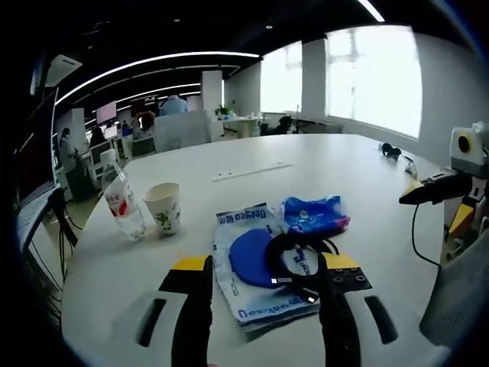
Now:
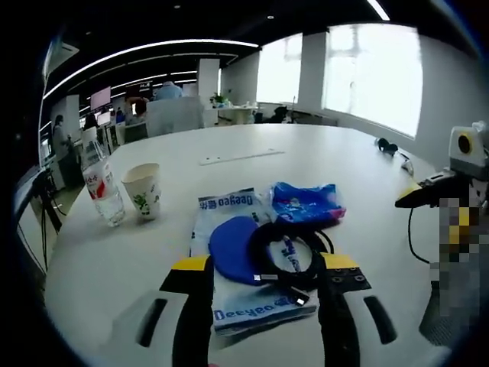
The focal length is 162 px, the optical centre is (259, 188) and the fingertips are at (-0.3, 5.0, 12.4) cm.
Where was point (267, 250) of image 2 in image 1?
[280, 257]
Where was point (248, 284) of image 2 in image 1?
[266, 287]
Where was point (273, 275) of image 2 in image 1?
[288, 278]
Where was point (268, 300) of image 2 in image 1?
[283, 300]
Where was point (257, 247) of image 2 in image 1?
[272, 255]
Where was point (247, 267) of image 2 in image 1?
[265, 273]
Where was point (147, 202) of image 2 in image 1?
[168, 218]
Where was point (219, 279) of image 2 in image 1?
[241, 284]
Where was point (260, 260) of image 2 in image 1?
[276, 266]
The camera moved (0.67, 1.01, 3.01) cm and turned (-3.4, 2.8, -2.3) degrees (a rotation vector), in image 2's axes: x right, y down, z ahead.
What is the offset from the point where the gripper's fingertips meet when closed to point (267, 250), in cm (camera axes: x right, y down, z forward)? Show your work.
In image 1: (280, 257)
Lens distortion: small
Without the rotation = (280, 257) rotated by (3.4, -2.8, 2.3) degrees = (269, 246)
Disparity in y = 246 − 250 = -4 px, too small to triangulate
Depth ≈ 19.4 cm
Right of the camera ≈ 0.9 cm
Down from the camera ≈ 7.8 cm
From the fingertips = (right, down, depth) − fingertips = (0.9, 7.8, 19.4) − (-0.3, 5.0, 12.4) = (1.2, 2.8, 7.0) cm
Between the fingers? no
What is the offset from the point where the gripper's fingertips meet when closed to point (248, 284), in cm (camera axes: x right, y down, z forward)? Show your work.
In image 1: (266, 287)
Lens distortion: too large to triangulate
Depth ≈ 15.5 cm
Right of the camera ≈ -1.2 cm
Down from the camera ≈ 10.4 cm
From the fingertips = (right, down, depth) − fingertips = (-1.2, 10.4, 15.5) − (-0.3, 5.0, 12.4) = (-0.9, 5.4, 3.1) cm
Between the fingers? no
